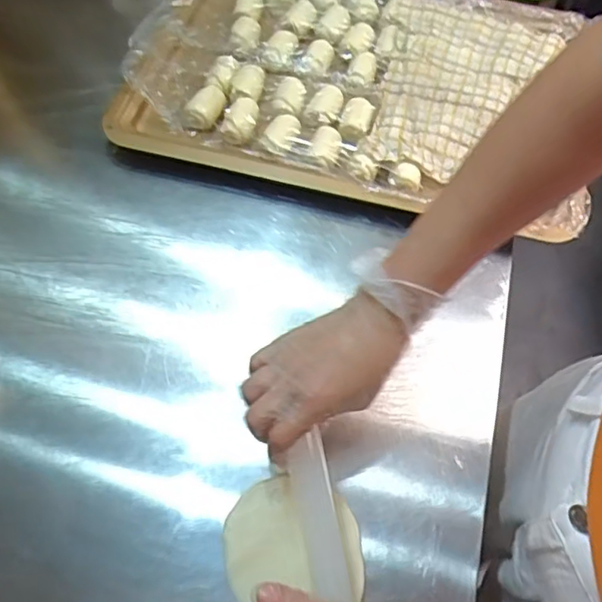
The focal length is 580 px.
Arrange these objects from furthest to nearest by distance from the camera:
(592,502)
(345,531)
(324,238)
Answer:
1. (324,238)
2. (345,531)
3. (592,502)

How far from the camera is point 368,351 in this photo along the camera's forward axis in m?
0.39

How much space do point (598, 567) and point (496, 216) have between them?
210 mm

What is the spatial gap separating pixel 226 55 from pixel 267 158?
16.4 cm

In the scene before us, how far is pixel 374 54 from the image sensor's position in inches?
25.06

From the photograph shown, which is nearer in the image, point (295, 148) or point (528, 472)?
point (528, 472)

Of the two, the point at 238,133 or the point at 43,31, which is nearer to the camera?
the point at 238,133

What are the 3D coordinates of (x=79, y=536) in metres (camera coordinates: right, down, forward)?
(-0.164, 0.175, 0.448)

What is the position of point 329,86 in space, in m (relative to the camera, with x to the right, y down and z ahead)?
(0.031, -0.231, 0.616)

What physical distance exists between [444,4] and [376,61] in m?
0.14

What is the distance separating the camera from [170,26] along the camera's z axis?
68.0cm

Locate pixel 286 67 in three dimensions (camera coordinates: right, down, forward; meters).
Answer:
(-0.015, -0.257, 0.632)

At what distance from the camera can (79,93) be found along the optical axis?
65.8 centimetres

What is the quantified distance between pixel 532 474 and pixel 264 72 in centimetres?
48.0

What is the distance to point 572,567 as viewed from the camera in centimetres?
33.8

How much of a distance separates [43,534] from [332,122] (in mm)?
447

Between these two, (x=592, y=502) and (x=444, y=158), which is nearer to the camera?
(x=592, y=502)

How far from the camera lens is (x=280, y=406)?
1.274 feet

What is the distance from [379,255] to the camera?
58.1cm

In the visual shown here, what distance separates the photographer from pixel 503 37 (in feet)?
2.11

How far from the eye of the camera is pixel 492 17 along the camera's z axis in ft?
2.19

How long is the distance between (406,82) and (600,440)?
1.382ft

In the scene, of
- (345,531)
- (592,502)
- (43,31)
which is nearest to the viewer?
(592,502)
